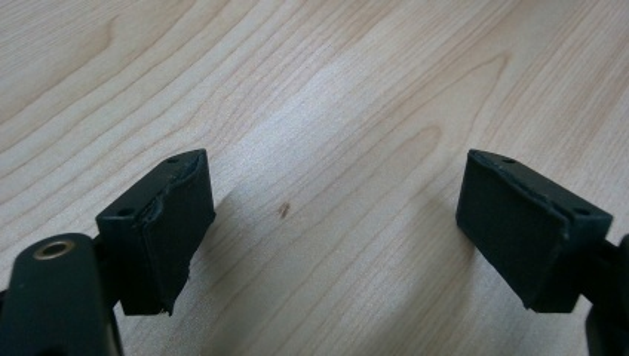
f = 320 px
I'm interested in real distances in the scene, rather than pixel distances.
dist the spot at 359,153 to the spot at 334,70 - 38 millimeters.
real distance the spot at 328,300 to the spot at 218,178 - 52 millimeters.
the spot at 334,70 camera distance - 126 millimeters.
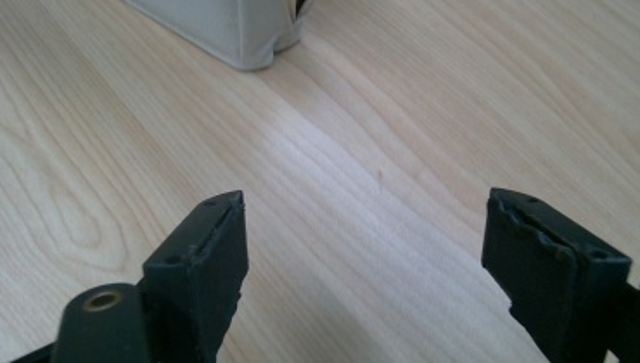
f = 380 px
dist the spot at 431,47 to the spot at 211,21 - 121 millimeters.
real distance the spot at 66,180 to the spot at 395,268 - 133 millimeters.
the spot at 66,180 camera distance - 147 millimeters.
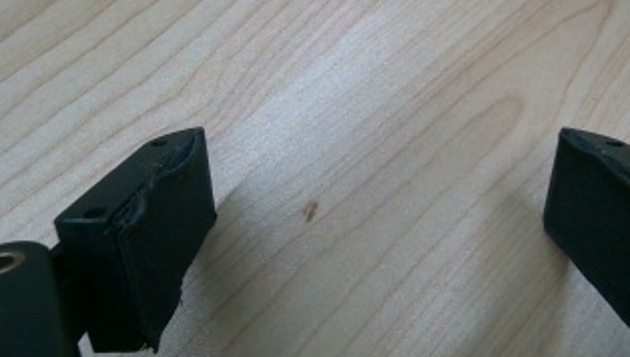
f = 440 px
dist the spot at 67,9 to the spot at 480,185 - 127 millimeters.
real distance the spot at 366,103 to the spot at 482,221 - 42 millimeters.
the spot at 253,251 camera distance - 101 millimeters.
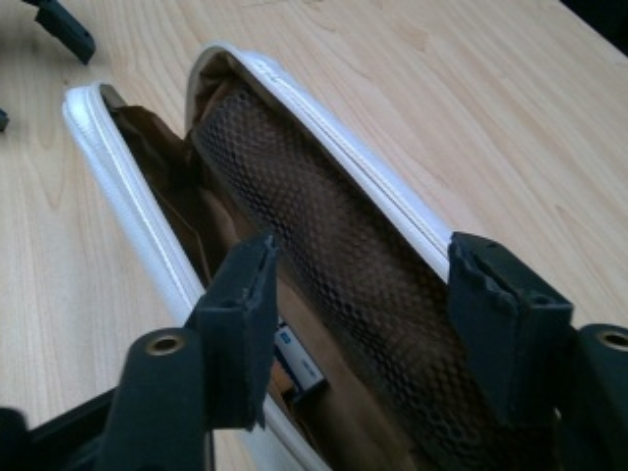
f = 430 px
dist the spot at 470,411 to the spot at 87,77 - 320 millimeters.
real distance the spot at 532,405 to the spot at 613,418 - 22 millimeters.
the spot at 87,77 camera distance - 306 millimeters.
